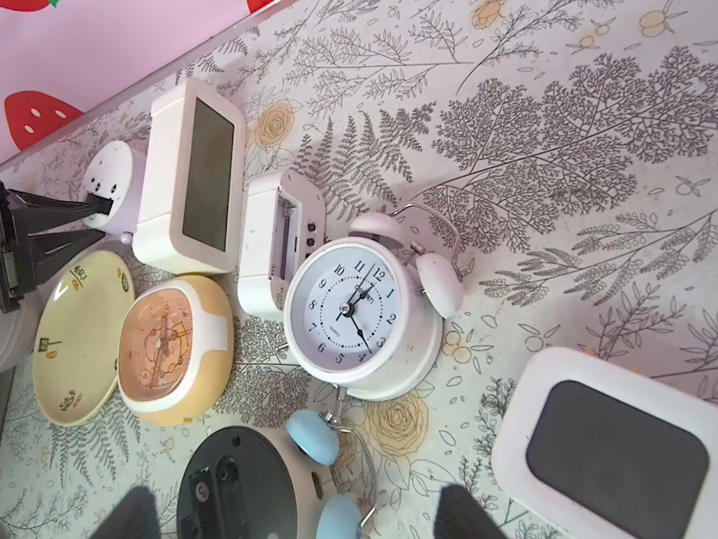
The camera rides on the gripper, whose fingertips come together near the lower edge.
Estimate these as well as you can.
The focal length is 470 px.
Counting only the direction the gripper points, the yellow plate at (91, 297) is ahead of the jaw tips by 33.8 cm.
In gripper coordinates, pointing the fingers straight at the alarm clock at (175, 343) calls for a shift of 9.3 cm to the left and 12.7 cm down.
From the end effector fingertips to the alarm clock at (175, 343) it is 27.3 cm.
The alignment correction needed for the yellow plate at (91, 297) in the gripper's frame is 20.8 cm to the left and 16.2 cm down.
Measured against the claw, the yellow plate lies left.
